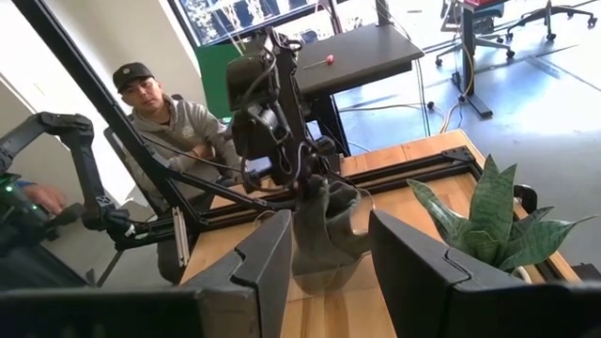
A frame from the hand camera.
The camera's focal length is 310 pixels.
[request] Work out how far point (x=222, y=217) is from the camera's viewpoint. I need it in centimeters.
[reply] 88.2 centimeters.
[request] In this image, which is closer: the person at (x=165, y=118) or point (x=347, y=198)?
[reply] Point (x=347, y=198).
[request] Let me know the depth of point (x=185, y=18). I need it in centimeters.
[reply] 366.1 centimeters.
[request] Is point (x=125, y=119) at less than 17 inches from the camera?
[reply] Nope.
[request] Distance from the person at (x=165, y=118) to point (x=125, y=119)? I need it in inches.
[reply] 38.0 inches.
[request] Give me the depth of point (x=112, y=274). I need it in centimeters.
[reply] 233.3 centimeters.
